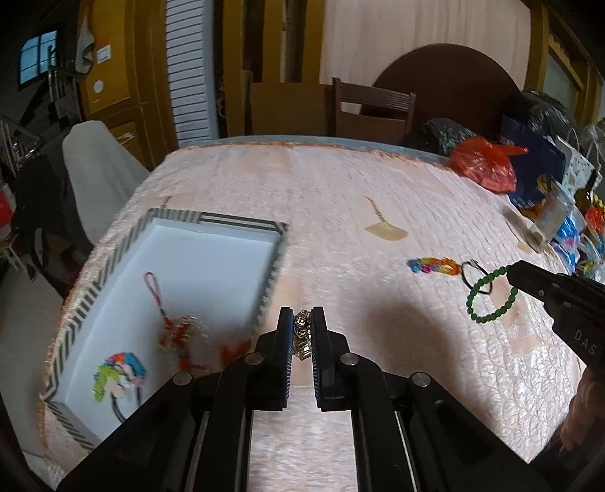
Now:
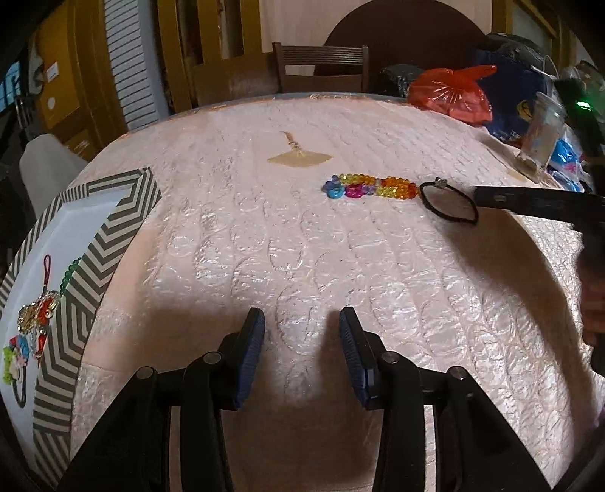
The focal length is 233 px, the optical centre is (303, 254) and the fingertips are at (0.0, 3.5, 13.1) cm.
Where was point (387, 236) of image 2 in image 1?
[443, 302]
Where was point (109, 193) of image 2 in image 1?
[230, 229]
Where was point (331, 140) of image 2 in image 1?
[403, 214]
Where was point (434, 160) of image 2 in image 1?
[469, 239]
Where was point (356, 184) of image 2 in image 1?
[427, 263]
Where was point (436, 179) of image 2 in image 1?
[470, 260]
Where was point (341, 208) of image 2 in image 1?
[419, 280]
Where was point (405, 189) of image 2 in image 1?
[453, 267]
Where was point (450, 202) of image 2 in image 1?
[477, 278]
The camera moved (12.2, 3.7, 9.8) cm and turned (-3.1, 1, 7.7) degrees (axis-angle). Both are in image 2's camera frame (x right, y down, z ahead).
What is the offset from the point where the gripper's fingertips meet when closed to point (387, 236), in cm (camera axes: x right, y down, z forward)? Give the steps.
Same point in image 1: (443, 302)
Lens distortion: too large to triangulate
Depth by eye ≈ 16.8 cm
Right of the camera ≈ 6.4 cm
Down from the camera ≈ -1.4 cm
Offset = (right, down, depth) - fingertips = (6.4, -1.4, 16.8) - (0.0, 3.5, 13.1) = (6.4, -4.9, 3.7) cm
Between the fingers? no
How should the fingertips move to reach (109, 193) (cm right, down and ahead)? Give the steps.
Same point in image 1: (230, 229)
Lens distortion: too large to triangulate
Depth by eye ≈ 20.0 cm
Right of the camera ≈ -23.2 cm
Down from the camera ≈ -7.2 cm
Offset = (right, down, depth) - fingertips = (-23.2, -7.2, 20.0) - (0.0, 3.5, 13.1) = (-23.2, -10.7, 6.9) cm
Between the fingers? no
